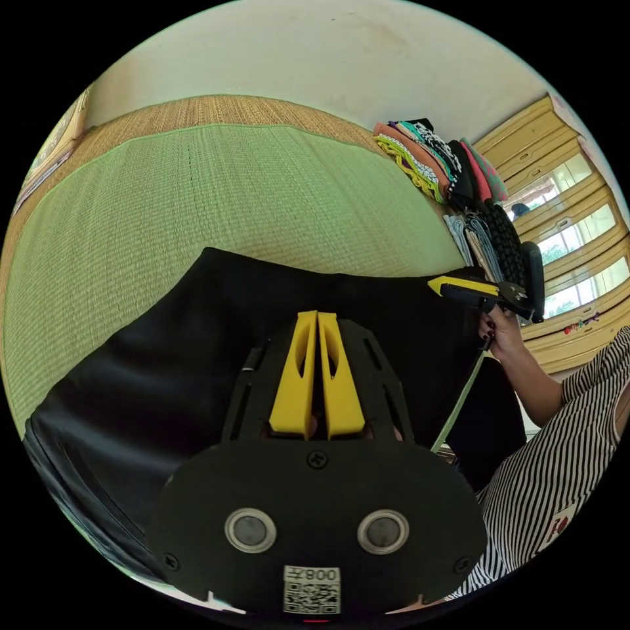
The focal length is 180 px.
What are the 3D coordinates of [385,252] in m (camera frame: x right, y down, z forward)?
(0.135, -0.134, 0.337)

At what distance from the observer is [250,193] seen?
23.5cm

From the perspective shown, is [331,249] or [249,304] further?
[331,249]

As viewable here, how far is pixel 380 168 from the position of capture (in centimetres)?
47.6

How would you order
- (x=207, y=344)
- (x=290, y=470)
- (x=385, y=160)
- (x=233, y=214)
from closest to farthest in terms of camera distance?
1. (x=290, y=470)
2. (x=207, y=344)
3. (x=233, y=214)
4. (x=385, y=160)

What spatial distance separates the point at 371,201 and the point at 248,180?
279 mm

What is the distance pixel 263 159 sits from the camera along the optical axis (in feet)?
0.866

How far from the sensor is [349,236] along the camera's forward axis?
0.988 feet

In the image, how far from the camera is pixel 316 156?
33.3 centimetres

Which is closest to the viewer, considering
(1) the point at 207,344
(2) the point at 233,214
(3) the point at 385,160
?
(1) the point at 207,344

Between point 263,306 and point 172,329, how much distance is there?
89 millimetres

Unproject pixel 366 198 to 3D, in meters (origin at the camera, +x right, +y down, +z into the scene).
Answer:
(0.114, -0.284, 0.367)

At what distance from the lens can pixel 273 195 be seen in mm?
255

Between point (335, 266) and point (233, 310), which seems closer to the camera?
point (233, 310)

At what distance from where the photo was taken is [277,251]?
0.770ft

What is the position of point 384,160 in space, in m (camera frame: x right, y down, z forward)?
(0.265, -0.628, 0.533)

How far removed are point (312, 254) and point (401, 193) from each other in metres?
0.475

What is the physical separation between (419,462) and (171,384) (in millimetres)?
178

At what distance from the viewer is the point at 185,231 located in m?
0.181

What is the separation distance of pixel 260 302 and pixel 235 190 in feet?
0.652

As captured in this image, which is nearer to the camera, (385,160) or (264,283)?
(264,283)

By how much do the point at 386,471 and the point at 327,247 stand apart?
0.925 feet

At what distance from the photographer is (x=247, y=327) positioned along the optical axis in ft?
0.547
